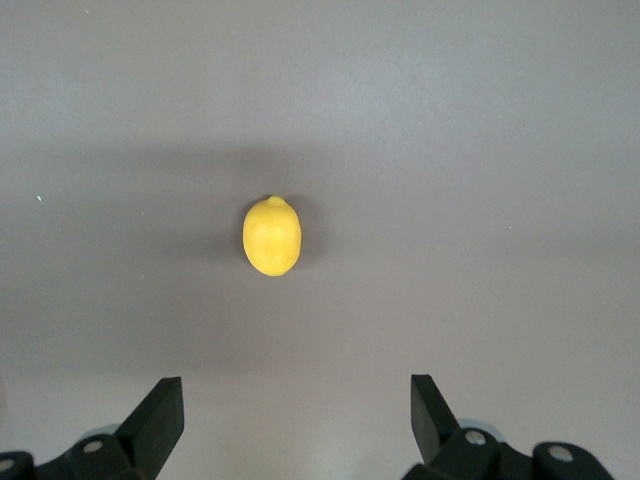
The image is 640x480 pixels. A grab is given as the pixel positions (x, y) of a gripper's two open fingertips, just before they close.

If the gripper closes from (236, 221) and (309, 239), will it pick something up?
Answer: Yes

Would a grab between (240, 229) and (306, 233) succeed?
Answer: Yes

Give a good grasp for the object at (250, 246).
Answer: [[237, 234], [310, 234]]

